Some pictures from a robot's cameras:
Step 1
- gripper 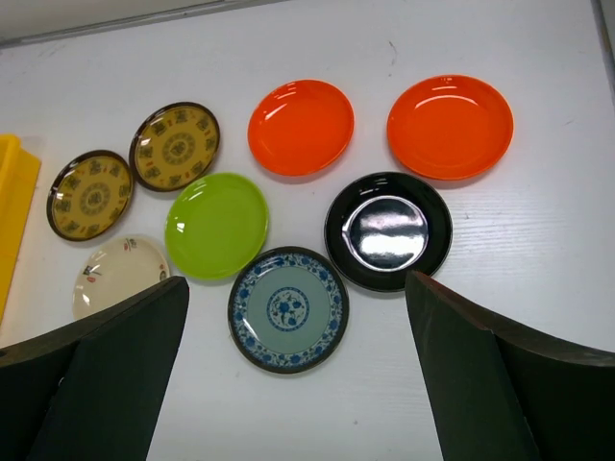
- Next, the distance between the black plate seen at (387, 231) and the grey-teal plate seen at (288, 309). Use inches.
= 6.1
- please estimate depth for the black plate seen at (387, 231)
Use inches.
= 18.4
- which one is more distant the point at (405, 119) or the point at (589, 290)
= point at (405, 119)
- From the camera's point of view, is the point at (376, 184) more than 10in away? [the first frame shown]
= Yep
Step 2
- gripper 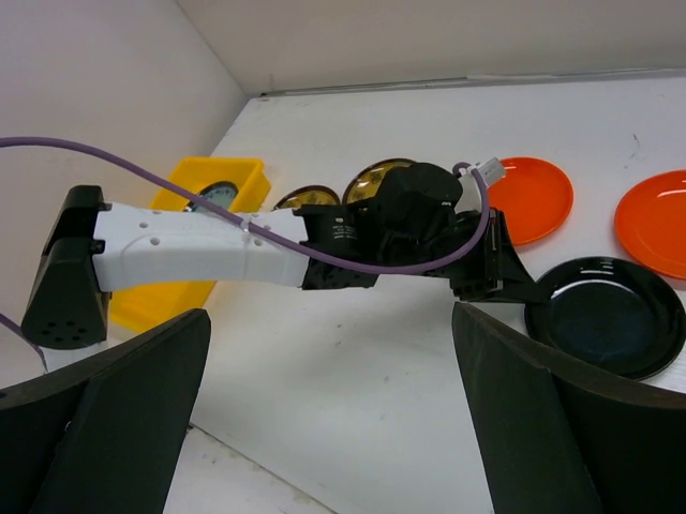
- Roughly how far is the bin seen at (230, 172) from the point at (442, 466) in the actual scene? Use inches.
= 25.7
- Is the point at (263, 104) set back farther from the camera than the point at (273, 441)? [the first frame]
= Yep
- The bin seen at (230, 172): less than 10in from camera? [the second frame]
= Nope
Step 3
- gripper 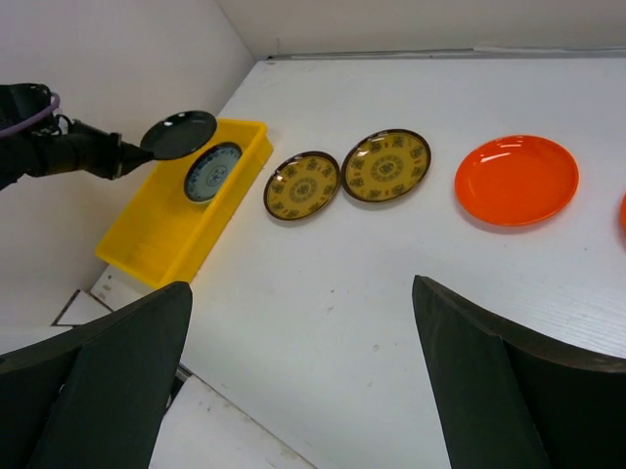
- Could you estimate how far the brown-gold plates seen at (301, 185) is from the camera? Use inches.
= 27.6
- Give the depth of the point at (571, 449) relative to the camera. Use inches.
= 2.4
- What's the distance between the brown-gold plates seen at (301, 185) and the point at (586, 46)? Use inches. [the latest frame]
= 20.0
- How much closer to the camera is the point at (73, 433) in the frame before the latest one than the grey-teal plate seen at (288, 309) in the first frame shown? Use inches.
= 15.4
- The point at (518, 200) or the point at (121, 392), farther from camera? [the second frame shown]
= point at (518, 200)
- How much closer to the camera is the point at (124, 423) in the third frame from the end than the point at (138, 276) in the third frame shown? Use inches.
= 23.5
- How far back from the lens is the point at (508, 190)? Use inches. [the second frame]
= 23.6
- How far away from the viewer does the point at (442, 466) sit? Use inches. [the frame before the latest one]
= 17.9
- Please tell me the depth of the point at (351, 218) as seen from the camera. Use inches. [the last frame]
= 24.4
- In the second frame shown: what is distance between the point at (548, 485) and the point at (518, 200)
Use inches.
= 22.0
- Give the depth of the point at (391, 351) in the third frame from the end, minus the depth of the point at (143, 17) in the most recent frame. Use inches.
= -14.9
